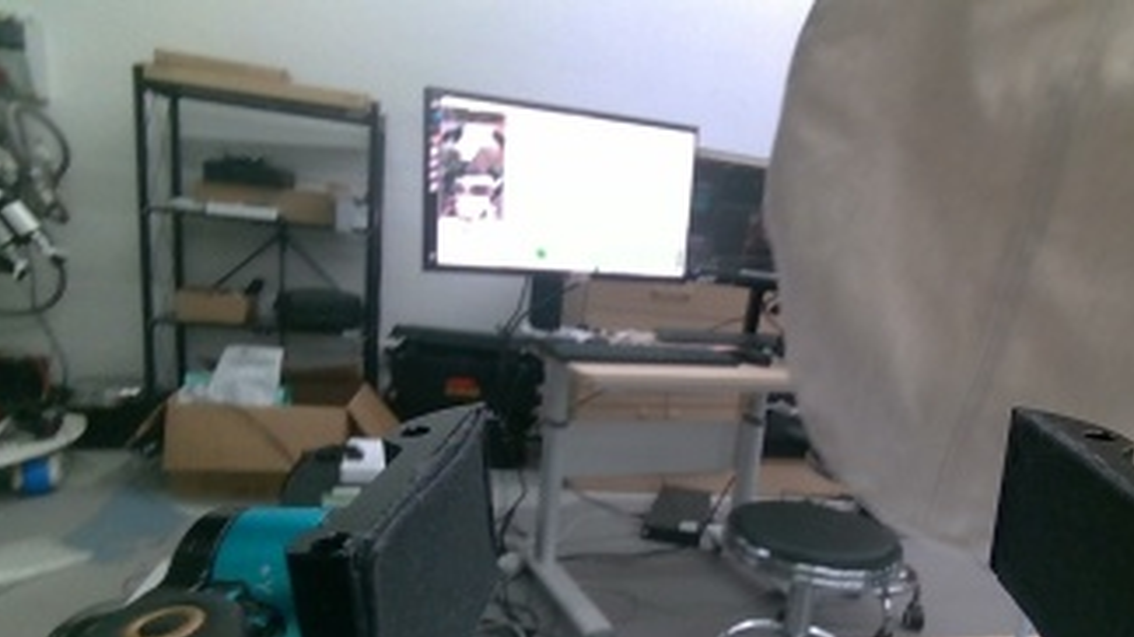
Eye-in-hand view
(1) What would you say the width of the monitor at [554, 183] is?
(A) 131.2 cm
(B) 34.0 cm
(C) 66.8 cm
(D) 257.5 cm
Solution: B
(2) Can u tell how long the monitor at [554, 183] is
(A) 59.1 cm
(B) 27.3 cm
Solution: A
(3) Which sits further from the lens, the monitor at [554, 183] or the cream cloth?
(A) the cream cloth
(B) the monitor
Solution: B
